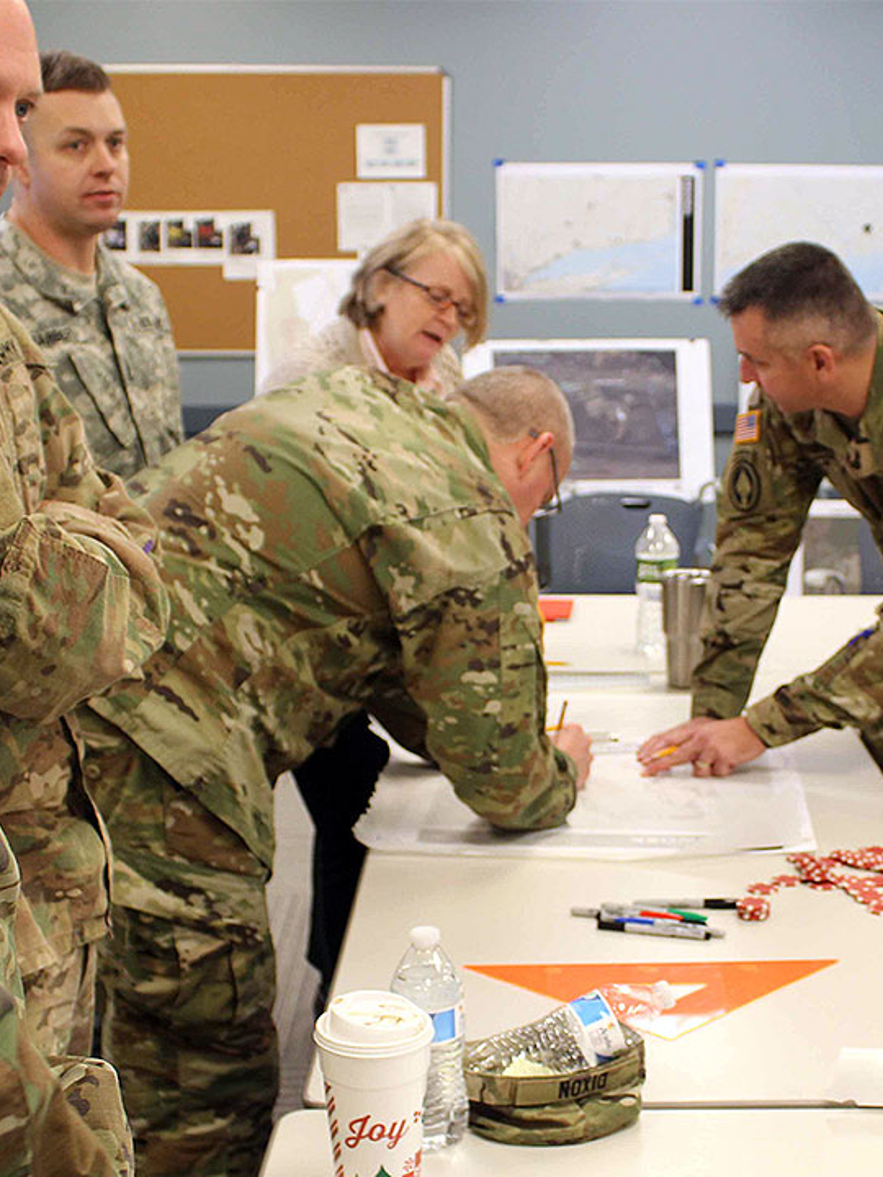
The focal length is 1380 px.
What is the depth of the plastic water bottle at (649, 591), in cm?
293.4
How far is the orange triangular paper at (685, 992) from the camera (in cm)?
145.3
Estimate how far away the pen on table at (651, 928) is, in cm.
156.8
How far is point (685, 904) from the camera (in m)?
1.630
